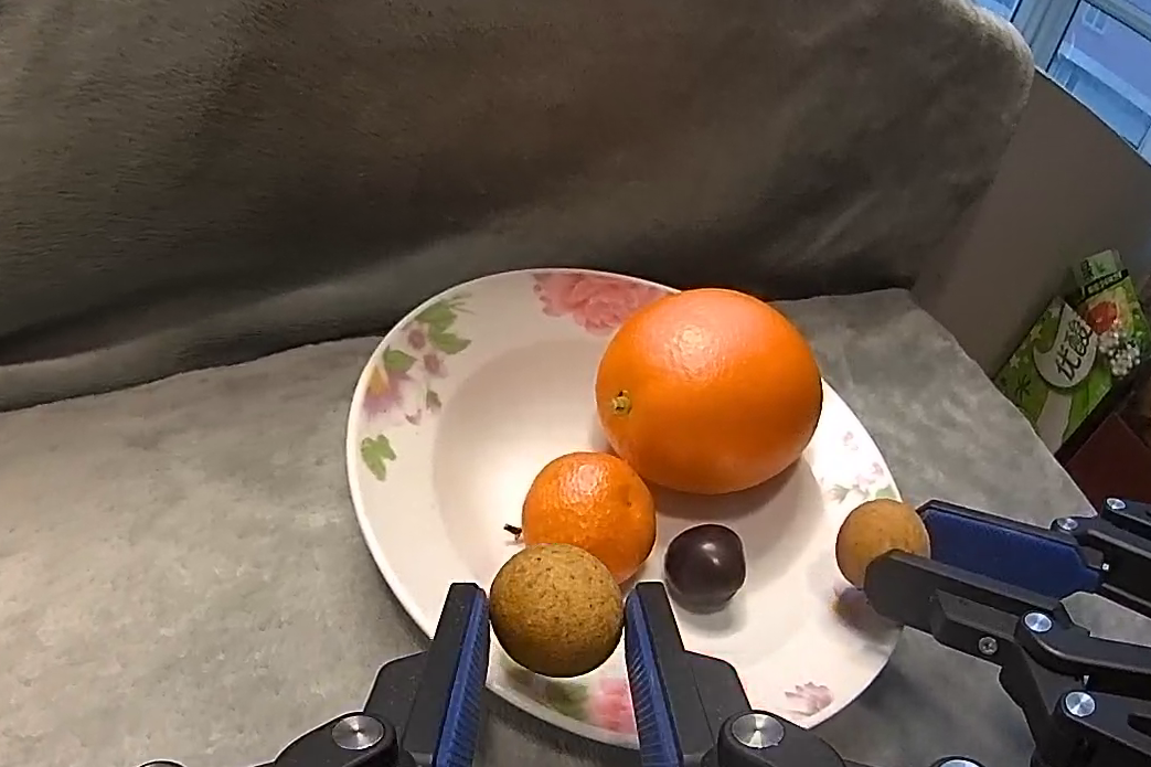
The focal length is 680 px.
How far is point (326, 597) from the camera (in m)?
0.171
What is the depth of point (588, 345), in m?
0.247
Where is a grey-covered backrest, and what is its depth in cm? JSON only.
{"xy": [241, 82], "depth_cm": 15.2}
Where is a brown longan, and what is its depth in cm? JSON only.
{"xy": [555, 609], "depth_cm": 11.4}
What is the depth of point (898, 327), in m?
0.356
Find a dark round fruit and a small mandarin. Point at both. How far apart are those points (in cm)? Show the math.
Dark round fruit: pixel (704, 565), depth ≈ 18.6 cm
Small mandarin: pixel (588, 512), depth ≈ 17.4 cm
Gap across the image ≈ 3.8 cm
Depth gap = 18.6 − 17.4 = 1.2 cm
Total distance = √(gap across the image² + depth gap²) = √(3.8² + 1.2²) = 4.0 cm
